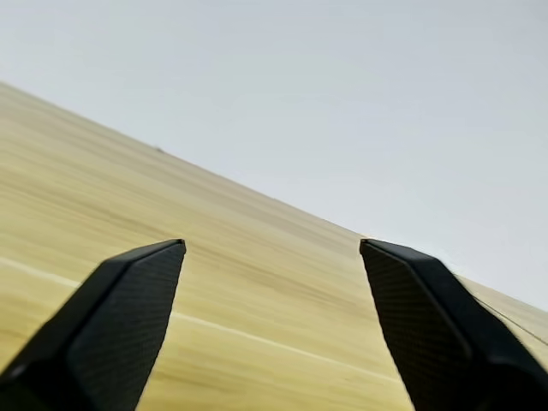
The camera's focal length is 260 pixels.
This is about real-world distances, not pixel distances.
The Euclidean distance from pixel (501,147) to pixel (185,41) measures 28 inches.
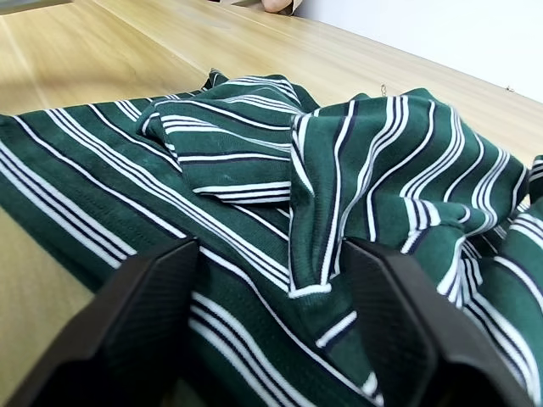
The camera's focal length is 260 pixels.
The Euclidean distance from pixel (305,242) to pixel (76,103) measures 8 inches.
